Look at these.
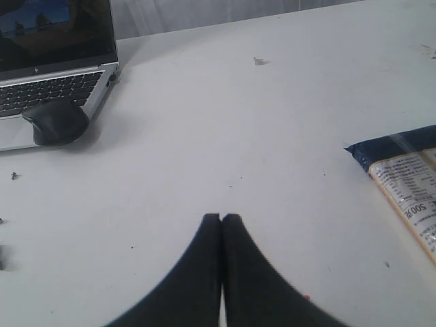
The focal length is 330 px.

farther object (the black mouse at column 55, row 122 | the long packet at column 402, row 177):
The black mouse
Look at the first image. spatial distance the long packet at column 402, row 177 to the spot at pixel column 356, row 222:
0.054 m
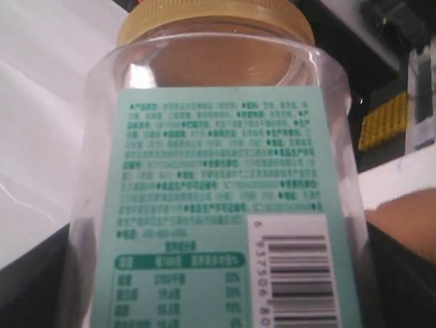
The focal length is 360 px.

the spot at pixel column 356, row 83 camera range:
2.149 m
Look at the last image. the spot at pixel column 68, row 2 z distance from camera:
0.627 m
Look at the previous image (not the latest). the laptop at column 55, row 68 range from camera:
0.585 m
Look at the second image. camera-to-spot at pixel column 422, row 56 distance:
1.874 m
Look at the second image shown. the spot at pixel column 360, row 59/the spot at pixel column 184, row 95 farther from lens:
The spot at pixel column 360, row 59
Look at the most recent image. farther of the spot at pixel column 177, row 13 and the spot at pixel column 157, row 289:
The spot at pixel column 177, row 13
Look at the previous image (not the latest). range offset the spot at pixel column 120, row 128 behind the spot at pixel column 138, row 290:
0.188 m
